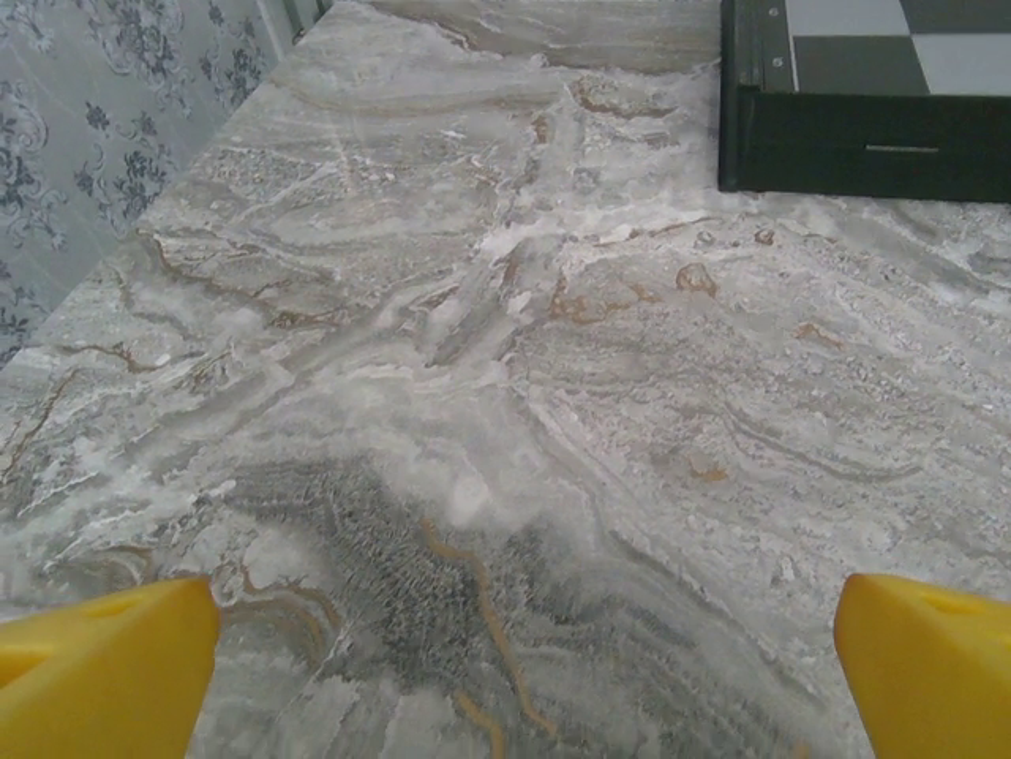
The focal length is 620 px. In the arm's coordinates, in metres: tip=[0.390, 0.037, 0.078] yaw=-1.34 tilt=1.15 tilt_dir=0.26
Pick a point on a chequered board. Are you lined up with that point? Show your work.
Chequered board: pixel (850, 46)
Going straight down, the gripper lands at: (540, 706)
Gap right in the picture ≈ 0.118 m
Gap up in the picture ≈ 0.199 m
Picture right, in the arm's axes = (cos(yaw), sin(yaw)) = (cos(-1.34), sin(-1.34)) = (0.229, -0.973)
Picture up, in the arm's axes = (-sin(yaw), cos(yaw)) = (0.973, 0.229)
Move = gap right × picture right + gap up × picture up = 0.118 × (0.229, -0.973) + 0.199 × (0.973, 0.229) = (0.221, -0.069) m
New position = tip + move = (0.390, 0.037) + (0.221, -0.069) = (0.611, -0.032) m
Distance to move = √(0.221² + (-0.069)²) = 0.232 m
Lined up (within 0.02 m)? 0.232 ≥ 0.02, so no
